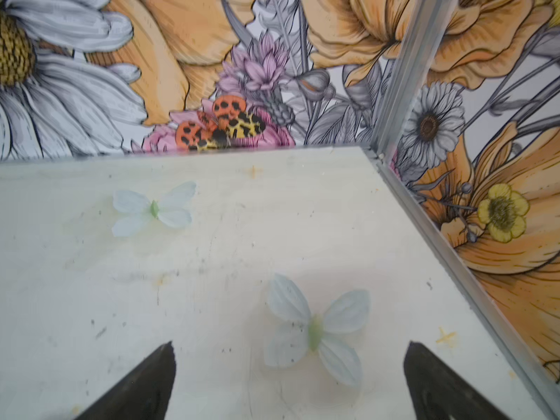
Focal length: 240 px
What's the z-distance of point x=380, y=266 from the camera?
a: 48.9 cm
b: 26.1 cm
b

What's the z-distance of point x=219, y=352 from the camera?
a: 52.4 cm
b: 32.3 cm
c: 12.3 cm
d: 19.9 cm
d

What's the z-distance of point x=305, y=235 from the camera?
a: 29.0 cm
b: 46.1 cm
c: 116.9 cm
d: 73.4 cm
a

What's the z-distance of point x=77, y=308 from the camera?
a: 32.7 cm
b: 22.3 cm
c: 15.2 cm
b

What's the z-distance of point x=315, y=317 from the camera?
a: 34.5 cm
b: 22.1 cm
b

